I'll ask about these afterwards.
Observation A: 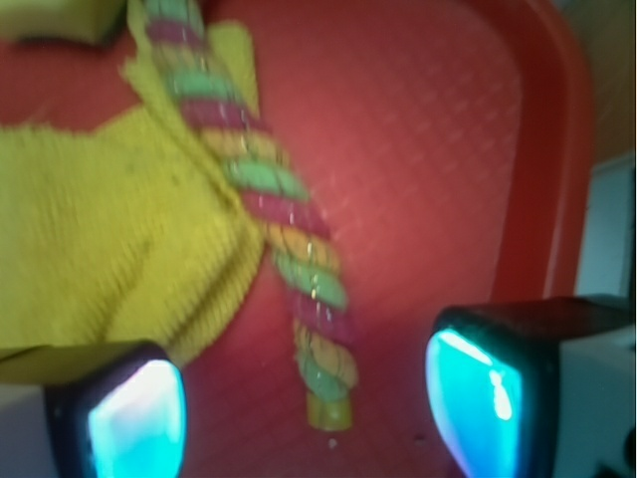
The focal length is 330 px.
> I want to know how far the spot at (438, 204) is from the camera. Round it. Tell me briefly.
I'd estimate 11 cm.
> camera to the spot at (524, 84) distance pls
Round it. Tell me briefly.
Roughly 11 cm.
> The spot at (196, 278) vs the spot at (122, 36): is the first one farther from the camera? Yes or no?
No.
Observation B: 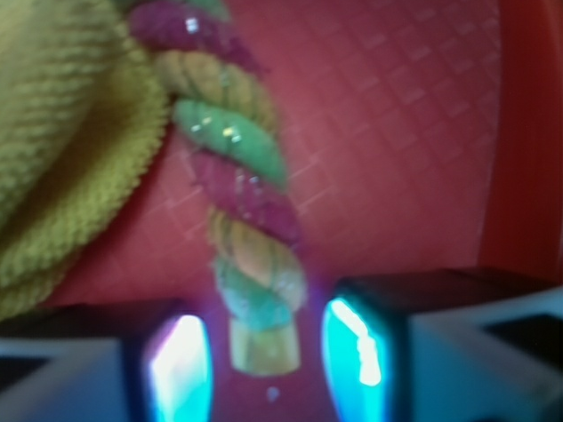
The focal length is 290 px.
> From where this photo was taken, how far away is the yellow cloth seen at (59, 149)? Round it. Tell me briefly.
I'd estimate 4 cm.
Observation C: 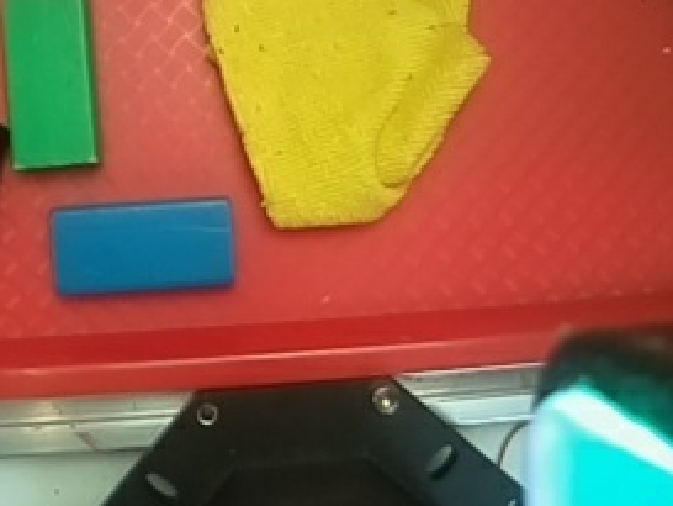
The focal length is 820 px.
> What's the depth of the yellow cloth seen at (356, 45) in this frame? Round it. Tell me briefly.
I'd say 29 cm.
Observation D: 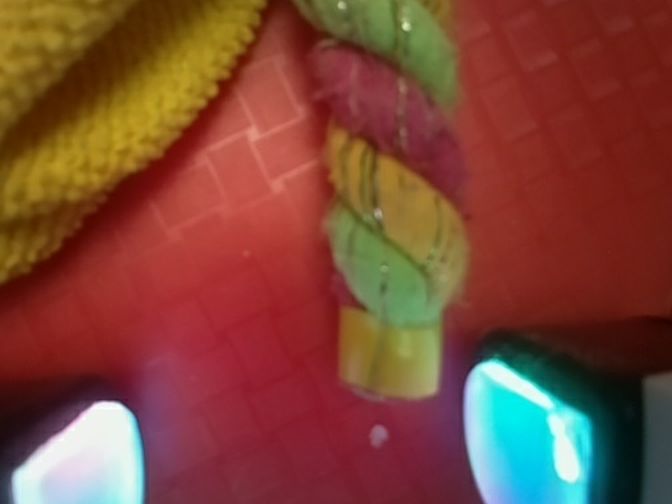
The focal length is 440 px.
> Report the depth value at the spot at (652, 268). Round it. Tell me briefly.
The camera is 7 cm from the spot at (652, 268).
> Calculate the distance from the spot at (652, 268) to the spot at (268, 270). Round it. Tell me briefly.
Straight line: 6 cm.
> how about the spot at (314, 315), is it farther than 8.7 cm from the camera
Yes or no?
No.
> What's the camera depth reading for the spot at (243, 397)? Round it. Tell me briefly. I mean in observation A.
Roughly 10 cm from the viewpoint.
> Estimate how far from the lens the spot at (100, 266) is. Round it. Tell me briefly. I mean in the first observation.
Its depth is about 10 cm.
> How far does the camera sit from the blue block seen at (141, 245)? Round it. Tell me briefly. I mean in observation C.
28 cm or so.
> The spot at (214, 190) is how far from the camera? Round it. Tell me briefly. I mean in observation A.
It's 10 cm away.
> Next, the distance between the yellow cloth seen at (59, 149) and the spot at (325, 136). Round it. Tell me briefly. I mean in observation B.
5 cm
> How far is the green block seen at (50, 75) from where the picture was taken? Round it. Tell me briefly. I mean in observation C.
28 cm.
